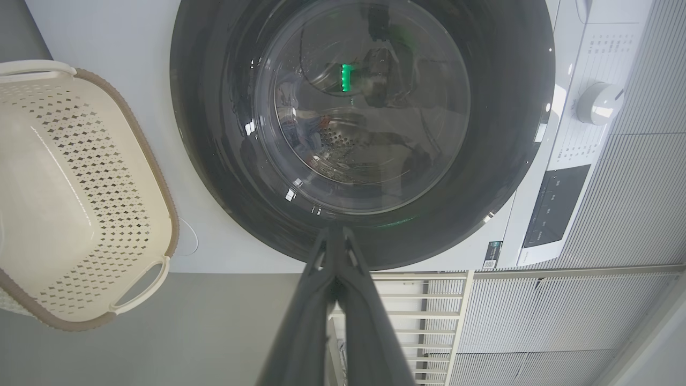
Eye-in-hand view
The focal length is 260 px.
the spot at (372, 229) z distance from camera = 404 mm
distance between the spot at (310, 236) and the spot at (376, 257) = 105 mm
viewer distance to the spot at (310, 236) = 405 mm
estimated depth of the spot at (376, 257) = 395 mm
depth of the spot at (332, 72) = 336 mm
the spot at (372, 229) distance from the spot at (332, 72) = 231 mm
